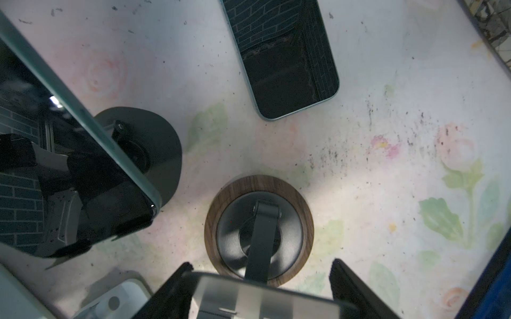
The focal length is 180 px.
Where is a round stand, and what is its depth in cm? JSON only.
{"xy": [151, 145], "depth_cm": 15.1}
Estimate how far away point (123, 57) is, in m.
0.15
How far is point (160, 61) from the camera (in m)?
0.15
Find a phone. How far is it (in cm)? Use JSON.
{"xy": [279, 32], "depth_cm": 14.5}
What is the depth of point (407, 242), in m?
0.17
